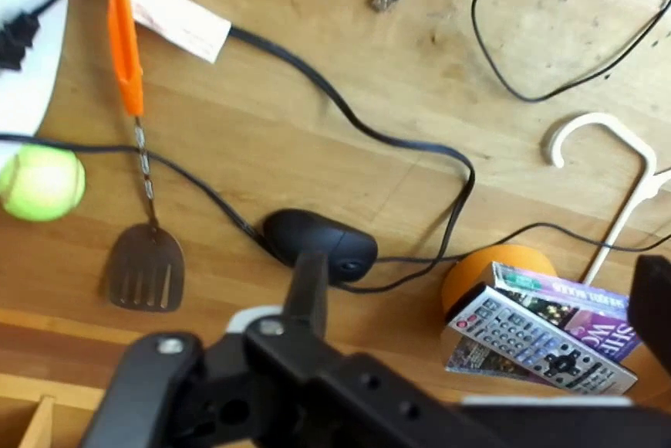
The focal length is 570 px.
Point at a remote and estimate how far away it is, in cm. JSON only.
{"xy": [542, 341], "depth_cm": 48.7}
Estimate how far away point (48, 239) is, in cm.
51.1
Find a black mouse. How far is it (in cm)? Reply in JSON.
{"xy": [318, 238], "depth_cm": 49.9}
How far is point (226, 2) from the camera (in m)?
0.40
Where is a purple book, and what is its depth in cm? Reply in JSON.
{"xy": [600, 333], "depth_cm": 51.6}
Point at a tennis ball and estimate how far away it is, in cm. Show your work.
Position in the image: (39, 184)
Edge pixels: (32, 222), (47, 147)
Apparent size = √((47 − 32)² + (222 − 147)²) = 76 px
True size ≈ 5.9 cm
Depth = focal length × true size ÷ apparent size = 570 × 5.9 ÷ 76 = 44.2 cm
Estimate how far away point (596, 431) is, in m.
0.09
